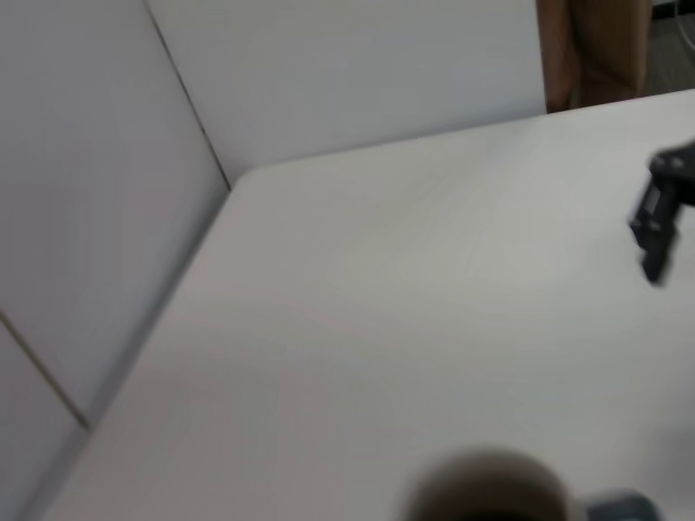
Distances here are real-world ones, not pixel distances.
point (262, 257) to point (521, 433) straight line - 35.3 centimetres
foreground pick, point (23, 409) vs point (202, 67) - point (23, 409)
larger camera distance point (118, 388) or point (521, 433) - point (118, 388)
